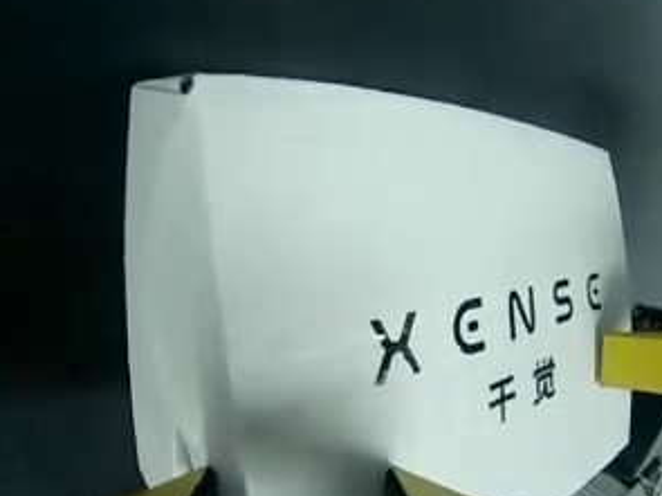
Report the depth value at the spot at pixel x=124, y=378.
14.5 centimetres

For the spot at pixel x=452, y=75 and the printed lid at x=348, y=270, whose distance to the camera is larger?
the spot at pixel x=452, y=75

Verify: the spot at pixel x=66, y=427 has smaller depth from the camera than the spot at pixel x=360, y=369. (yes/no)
no

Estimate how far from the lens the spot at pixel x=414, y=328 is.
12.1 centimetres

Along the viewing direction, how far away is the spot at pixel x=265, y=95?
10.2 centimetres

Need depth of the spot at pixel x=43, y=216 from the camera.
11.7 centimetres

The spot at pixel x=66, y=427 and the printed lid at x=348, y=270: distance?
11.4 centimetres

